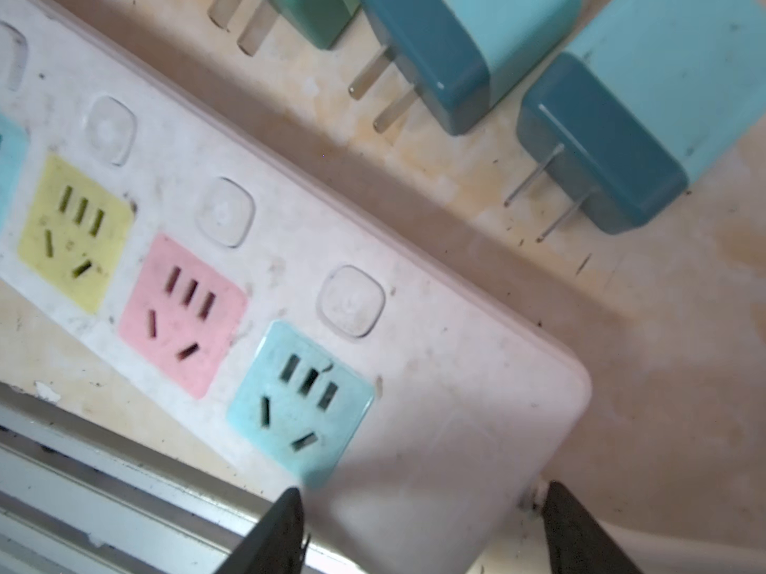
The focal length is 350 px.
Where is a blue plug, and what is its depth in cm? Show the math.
Position in the image: (663, 82)
Opposite edges: (570, 42), (701, 175)
Span in the image = sqrt((701 - 570)^2 + (175 - 42)^2) = 187 px
True span ≈ 4.0 cm
Depth = focal length * true span / span in the image = 350 * 4.0 / 187 = 7.5 cm
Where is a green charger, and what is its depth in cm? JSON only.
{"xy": [323, 31], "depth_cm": 10.7}
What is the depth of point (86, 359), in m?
0.147
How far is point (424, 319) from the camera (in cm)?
8.8
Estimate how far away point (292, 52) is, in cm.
11.7
